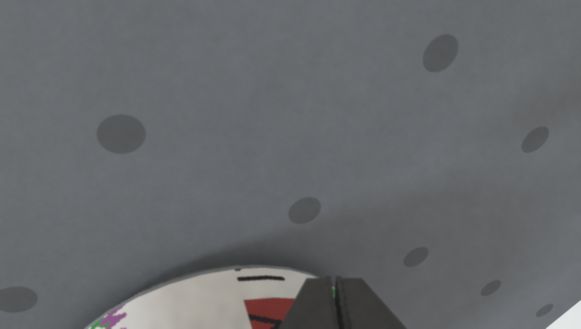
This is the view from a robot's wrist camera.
How far is pixel (150, 327) from where the picture was taken? Tell me briefly. Around 9.5 cm.
How far is pixel (411, 115) from where the picture was taken? Tell me briefly. Around 10.3 cm.
How far is pixel (511, 7) from where the picture was taken? Tell me briefly. Around 9.5 cm.
How far is pixel (115, 49) from where the picture was taken? Tell me briefly. Around 7.4 cm.
